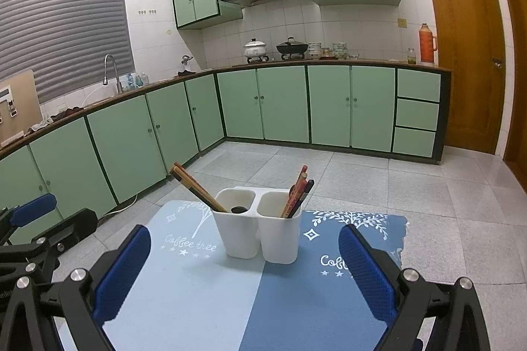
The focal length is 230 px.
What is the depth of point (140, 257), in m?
0.099
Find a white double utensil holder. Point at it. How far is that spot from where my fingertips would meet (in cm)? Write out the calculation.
Where the fingertips would meet: pixel (247, 227), depth ≈ 12.9 cm
White double utensil holder: pixel (253, 228), depth ≈ 37.9 cm
Ahead = object depth - fingertip depth = 37.9 - 12.9 = 25.0 cm
Right of the fingertips ≈ 1.3 cm
Down from the fingertips ≈ 7.3 cm
Straight-line distance = sqrt(ahead^2 + right^2 + down^2) = sqrt(25.0^2 + 1.3^2 + 7.3^2) = 26.1 cm
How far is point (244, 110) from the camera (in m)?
2.220
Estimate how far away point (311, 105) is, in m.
1.839
